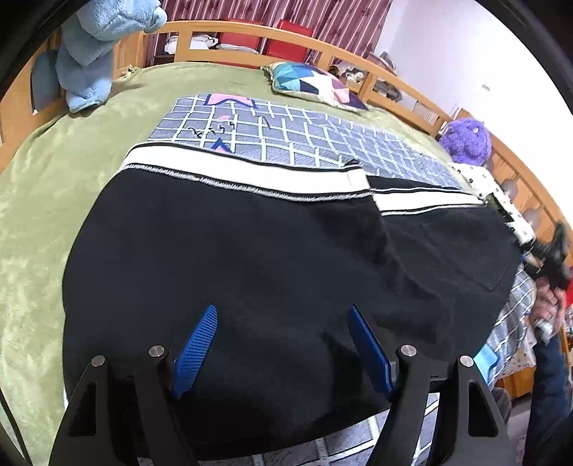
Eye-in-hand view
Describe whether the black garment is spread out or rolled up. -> Spread out
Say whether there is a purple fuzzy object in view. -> Yes, there is.
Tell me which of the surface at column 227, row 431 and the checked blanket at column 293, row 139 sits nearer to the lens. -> The surface at column 227, row 431
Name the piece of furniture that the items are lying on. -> They are lying on a bed with a wooden frame and a green sheet.
